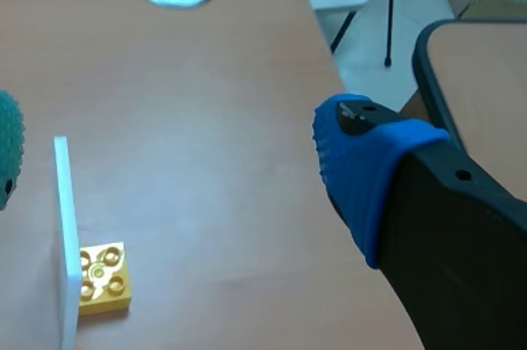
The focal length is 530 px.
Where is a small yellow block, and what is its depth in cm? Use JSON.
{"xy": [105, 290], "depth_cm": 28.3}
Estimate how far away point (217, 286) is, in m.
0.31
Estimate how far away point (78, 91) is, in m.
0.37
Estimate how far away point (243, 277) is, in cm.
31.4
